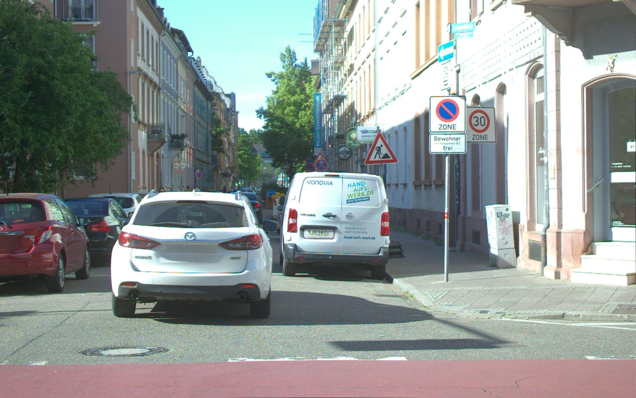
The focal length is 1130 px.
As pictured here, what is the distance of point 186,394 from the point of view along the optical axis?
7962mm

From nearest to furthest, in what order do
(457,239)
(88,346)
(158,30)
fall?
1. (88,346)
2. (457,239)
3. (158,30)

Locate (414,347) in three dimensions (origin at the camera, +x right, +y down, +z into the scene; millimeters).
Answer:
(923, 1408, 10598)

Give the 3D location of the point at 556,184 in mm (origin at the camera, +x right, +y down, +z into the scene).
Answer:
(3826, -158, 18080)

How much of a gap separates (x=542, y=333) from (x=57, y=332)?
5.01 meters

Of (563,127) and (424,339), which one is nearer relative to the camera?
(424,339)

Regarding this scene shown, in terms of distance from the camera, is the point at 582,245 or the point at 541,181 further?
the point at 541,181

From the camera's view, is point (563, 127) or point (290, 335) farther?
point (563, 127)

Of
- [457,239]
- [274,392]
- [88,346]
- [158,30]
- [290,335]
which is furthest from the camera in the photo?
[158,30]

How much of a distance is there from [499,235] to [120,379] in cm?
1578

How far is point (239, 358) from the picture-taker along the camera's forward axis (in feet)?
31.9

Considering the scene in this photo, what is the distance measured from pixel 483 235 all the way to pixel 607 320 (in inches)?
476

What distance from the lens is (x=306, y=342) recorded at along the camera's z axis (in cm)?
1081

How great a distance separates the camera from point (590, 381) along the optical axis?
332 inches

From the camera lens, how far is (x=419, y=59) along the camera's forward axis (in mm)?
36891

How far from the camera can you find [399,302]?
1606cm

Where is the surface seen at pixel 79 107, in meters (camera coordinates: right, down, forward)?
(-6.14, -2.25, 29.44)

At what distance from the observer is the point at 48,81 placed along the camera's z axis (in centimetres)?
3009

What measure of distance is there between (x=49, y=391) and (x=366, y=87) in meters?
52.3

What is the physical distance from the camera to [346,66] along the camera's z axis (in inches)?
2577

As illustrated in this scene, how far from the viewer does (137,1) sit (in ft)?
182

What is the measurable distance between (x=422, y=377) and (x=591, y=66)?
384 inches

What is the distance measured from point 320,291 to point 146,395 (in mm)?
9337
